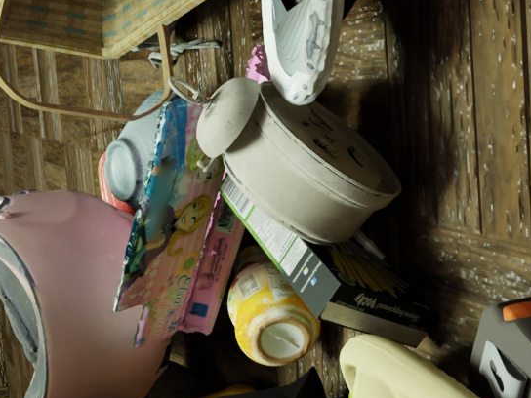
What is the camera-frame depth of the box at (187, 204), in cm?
66.5
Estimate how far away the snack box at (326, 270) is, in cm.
56.7
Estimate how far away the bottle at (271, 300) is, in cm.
68.4
